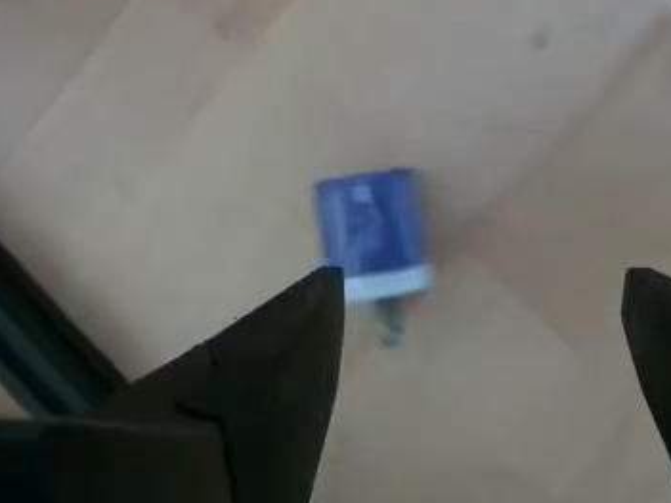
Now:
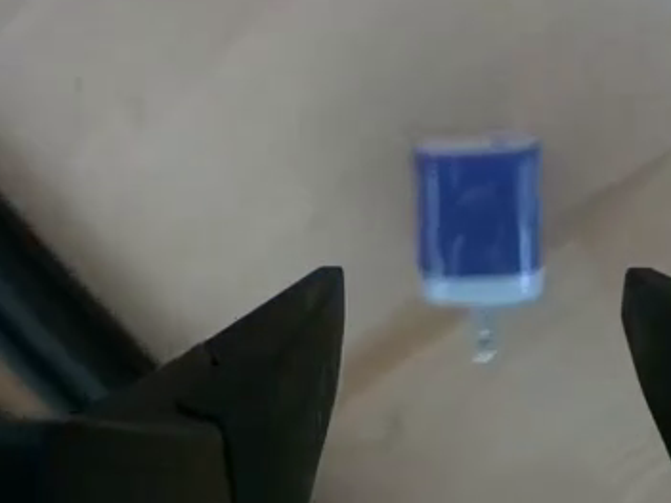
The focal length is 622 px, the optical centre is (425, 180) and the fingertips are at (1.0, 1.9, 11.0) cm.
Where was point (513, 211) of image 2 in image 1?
[394, 216]
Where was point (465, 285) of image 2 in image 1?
[366, 281]
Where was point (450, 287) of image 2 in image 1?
[354, 284]
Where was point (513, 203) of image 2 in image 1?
[393, 210]
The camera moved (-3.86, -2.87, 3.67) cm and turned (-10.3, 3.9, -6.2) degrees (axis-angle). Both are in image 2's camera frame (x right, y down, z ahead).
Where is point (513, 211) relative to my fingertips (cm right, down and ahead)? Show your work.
Match in image 1: (394, 216)
Lens distortion: small
With the camera's turn undone = (394, 216) rotated by (10.3, -3.9, 6.2) degrees = (353, 98)
Parallax in x = 353 - 513 = -160 px
Pixels from centre = 353 - 425 = -72 px
Depth = (focal length * move right - pixels from centre * move ahead) / parallax = (622 * (-3.86) - (-72) * 3.67) / (-160) = (-2400.92 - (-264.24)) / (-160) = -2136.68 / (-160) = 13.4 cm
Right of the camera = (x - centre x) * depth / focal length = (513 - 425) * 13.4 / 622 = 1.9 cm
Down from the camera = (y - centre y) * depth / focal length = (211 - 180) * 13.4 / 622 = 0.7 cm
From the fingertips = (right, down, depth) - fingertips = (1.9, 0.7, 13.4) - (1.0, 1.9, 11.0) = (0.9, -1.2, 2.4) cm
Between the fingers? no
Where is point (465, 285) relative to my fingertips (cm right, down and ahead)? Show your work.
Match in image 1: (366, 281)
Lens distortion: small
With the camera's turn undone = (366, 281) rotated by (10.3, -3.9, 6.2) degrees = (319, 160)
Parallax in x = 319 - 465 = -146 px
Pixels from centre = 319 - 425 = -106 px
Depth = (focal length * move right - pixels from centre * move ahead) / parallax = (622 * (-3.86) - (-106) * 3.67) / (-146) = (-2400.92 - (-389.02)) / (-146) = -2011.9 / (-146) = 13.8 cm
Right of the camera = (x - centre x) * depth / focal length = (465 - 425) * 13.8 / 622 = 0.9 cm
Down from the camera = (y - centre y) * depth / focal length = (285 - 180) * 13.8 / 622 = 2.3 cm
From the fingertips = (right, down, depth) - fingertips = (0.9, 2.3, 13.8) - (1.0, 1.9, 11.0) = (-0.1, 0.4, 2.8) cm
Between the fingers? no
